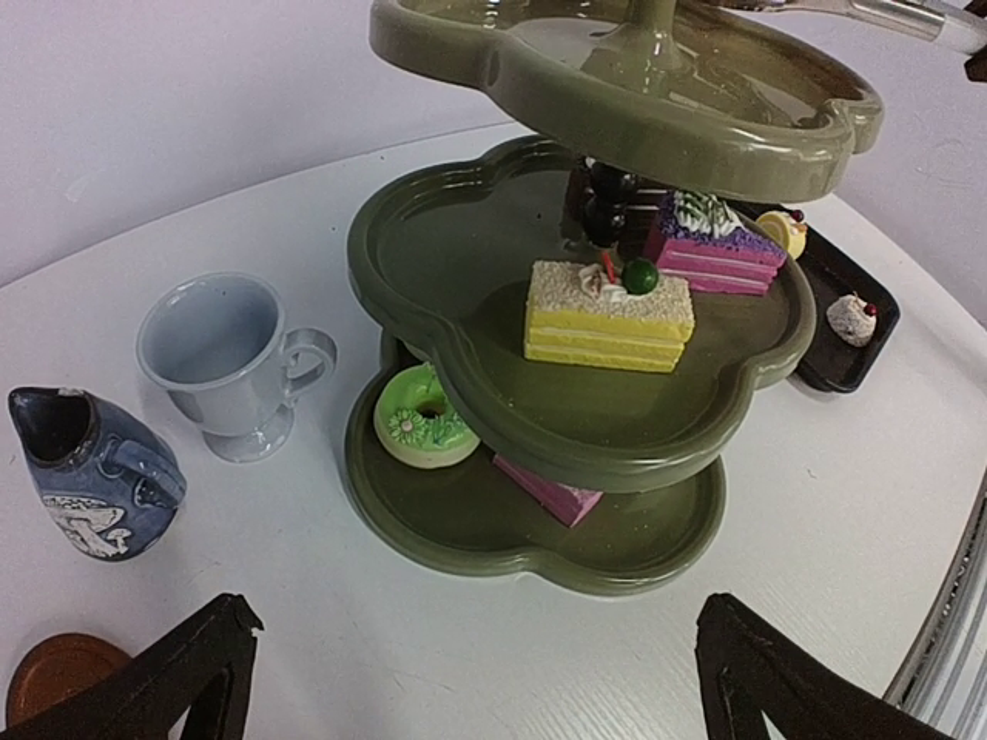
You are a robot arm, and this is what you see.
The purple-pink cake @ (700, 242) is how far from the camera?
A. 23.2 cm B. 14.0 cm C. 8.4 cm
A
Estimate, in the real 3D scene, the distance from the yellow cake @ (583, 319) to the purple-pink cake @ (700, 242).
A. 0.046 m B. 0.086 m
B
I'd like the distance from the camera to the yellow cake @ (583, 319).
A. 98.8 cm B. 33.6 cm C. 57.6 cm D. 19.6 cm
D
